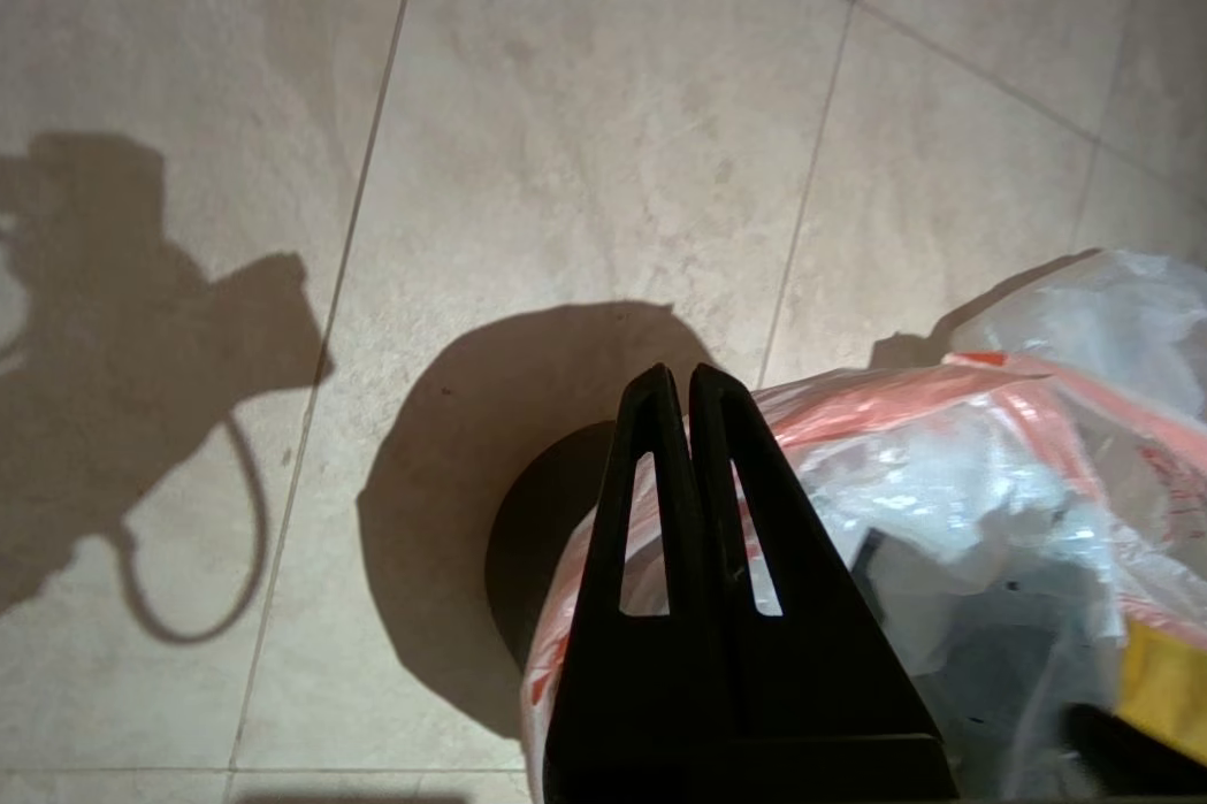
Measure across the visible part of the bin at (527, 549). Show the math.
Actual span ≈ 14.6 cm
Opposite edges: (494, 625), (580, 428)
Apparent span = √((580 - 494)² + (625 - 428)²) = 215 px
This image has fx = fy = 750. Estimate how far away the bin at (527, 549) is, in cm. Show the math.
Distance from the camera = focal length × actual span / apparent span = 750 × 14.6 / 215 = 50.9 cm
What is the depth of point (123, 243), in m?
0.401
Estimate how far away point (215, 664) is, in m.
0.443
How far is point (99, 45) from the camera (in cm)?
38.6
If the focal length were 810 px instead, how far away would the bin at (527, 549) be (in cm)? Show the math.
Distance from the camera = focal length × actual span / apparent span = 810 × 14.6 / 215 = 55.0 cm
